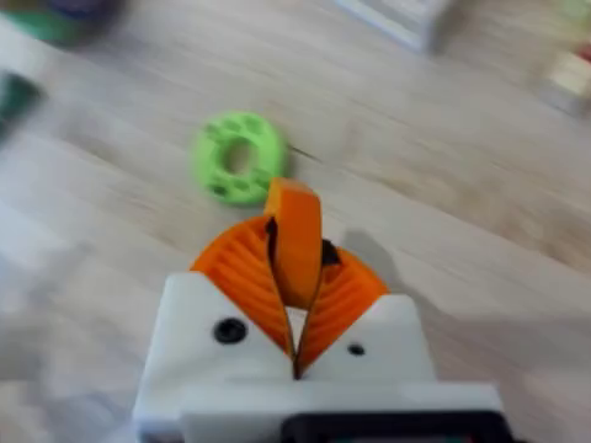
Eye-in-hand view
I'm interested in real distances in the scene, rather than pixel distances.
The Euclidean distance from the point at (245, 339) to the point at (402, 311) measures 55 millimeters.
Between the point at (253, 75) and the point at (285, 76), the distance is 33 millimeters.
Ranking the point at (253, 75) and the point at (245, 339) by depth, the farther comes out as the point at (253, 75).
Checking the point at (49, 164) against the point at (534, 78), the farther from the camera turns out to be the point at (49, 164).
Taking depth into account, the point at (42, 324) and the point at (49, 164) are 165 millimeters apart.
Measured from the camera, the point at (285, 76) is 445 millimeters away.
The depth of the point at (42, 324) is 438 millimeters.
